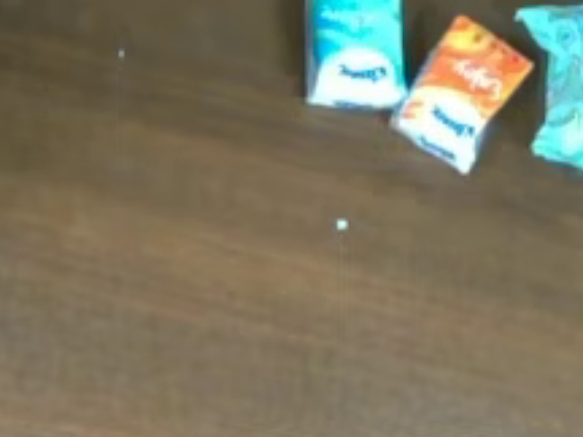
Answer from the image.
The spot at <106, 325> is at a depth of 44.3 cm.
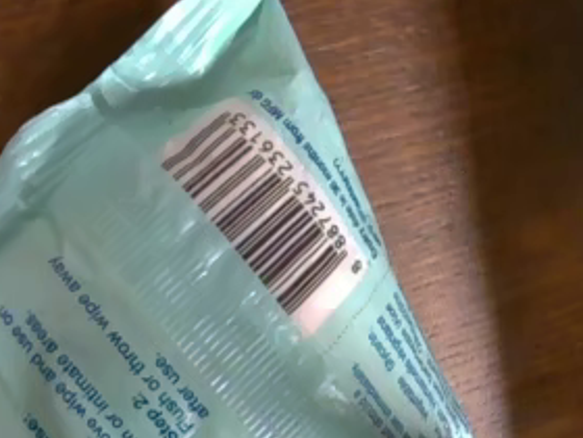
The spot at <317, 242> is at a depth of 8.1 cm.
